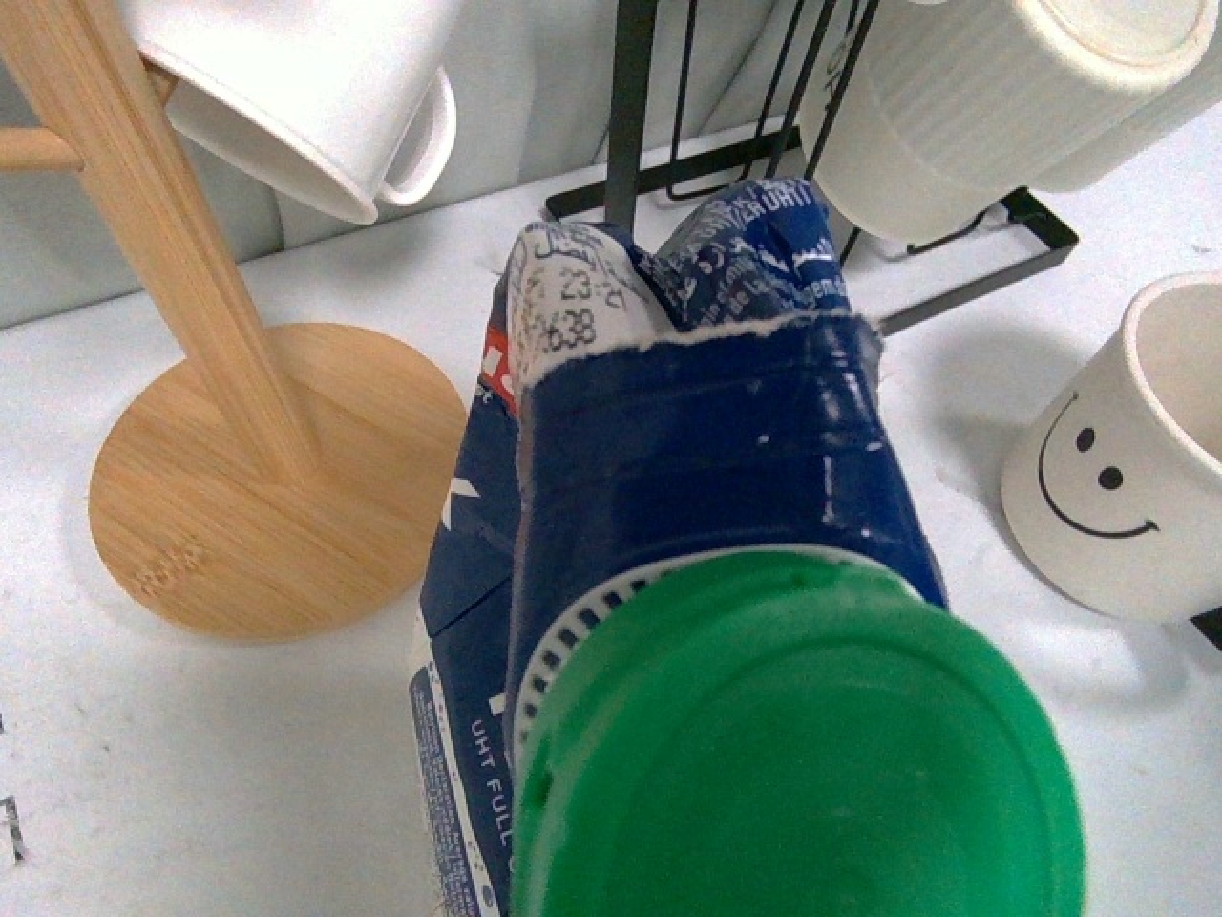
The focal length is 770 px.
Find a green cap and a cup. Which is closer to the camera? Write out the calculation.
Green cap: pixel (778, 736), depth ≈ 5.6 cm
Cup: pixel (1114, 478), depth ≈ 23.0 cm
Depths: 5.6 < 23.0
Answer: green cap
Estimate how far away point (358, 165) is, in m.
0.181
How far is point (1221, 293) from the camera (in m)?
0.244
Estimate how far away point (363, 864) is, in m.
0.212
